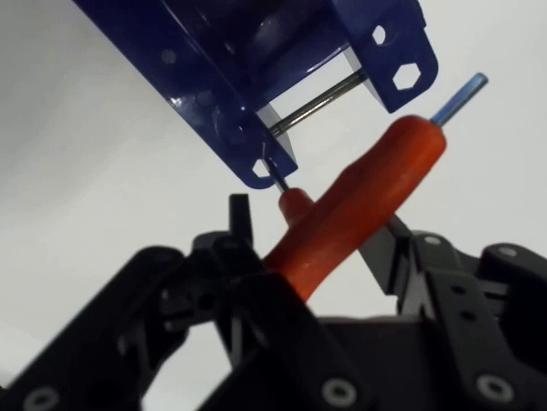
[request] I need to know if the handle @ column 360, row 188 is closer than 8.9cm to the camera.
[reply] No.
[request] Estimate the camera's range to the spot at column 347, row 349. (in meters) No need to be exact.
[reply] About 0.09m.
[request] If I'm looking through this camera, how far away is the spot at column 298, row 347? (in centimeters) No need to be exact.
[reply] About 8cm.
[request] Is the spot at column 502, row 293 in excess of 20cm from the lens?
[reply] No.
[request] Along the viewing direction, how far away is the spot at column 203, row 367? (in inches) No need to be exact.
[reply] About 18in.
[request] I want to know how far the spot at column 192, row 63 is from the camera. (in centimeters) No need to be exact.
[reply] About 18cm.
